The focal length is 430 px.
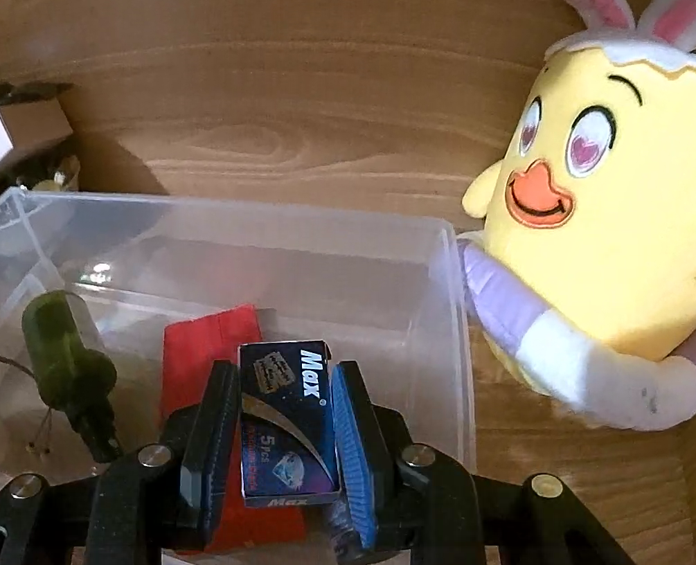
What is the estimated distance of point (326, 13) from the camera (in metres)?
0.21

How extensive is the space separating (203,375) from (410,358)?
108 mm

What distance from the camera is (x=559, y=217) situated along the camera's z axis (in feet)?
0.51

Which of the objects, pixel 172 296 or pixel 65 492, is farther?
pixel 172 296

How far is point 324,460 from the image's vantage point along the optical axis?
111 millimetres

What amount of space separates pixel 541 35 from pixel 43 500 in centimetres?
29.7

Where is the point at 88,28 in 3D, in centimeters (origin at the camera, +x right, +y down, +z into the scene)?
(-17.0, -17.6, 21.4)

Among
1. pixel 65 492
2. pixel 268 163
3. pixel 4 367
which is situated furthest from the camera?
pixel 268 163

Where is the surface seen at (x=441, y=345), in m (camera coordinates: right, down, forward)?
(0.038, 0.025, 0.167)

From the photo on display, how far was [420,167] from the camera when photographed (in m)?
0.28

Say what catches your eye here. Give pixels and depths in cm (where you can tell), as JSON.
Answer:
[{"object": "red pouch", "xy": [212, 351]}, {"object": "dark blue box", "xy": [289, 420], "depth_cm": 11.6}, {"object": "yellow plush chick", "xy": [628, 199], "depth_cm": 13.0}, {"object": "wooden tabletop", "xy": [600, 503], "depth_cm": 16.7}]

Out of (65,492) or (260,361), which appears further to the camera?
(260,361)

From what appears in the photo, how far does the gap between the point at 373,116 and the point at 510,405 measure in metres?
0.19

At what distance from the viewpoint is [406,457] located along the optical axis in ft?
0.27

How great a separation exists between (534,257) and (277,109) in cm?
18.4

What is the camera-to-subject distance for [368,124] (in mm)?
262

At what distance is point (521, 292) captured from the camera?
0.16 m

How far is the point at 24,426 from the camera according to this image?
16.5cm
